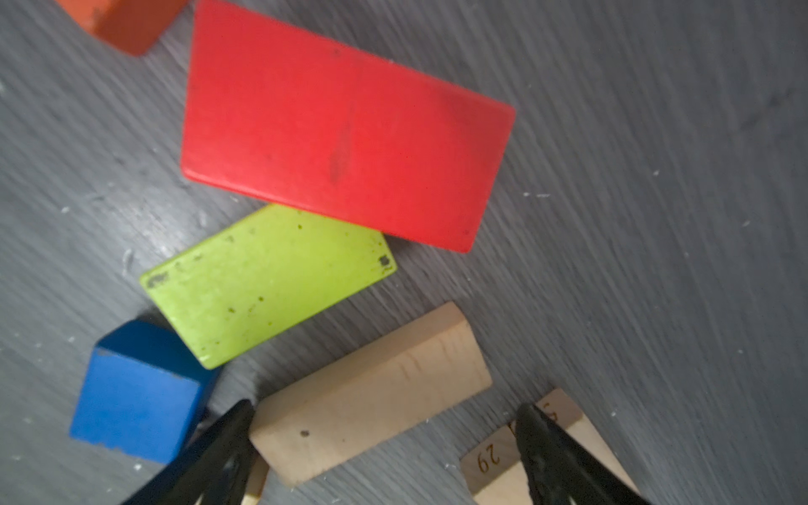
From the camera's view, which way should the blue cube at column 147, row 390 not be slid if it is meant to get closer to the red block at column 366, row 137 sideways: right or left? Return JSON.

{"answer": "left"}

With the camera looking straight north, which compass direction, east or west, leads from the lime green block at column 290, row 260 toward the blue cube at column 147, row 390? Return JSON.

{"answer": "west"}

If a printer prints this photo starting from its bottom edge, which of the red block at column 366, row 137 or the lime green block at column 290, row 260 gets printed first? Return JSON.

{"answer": "the lime green block"}

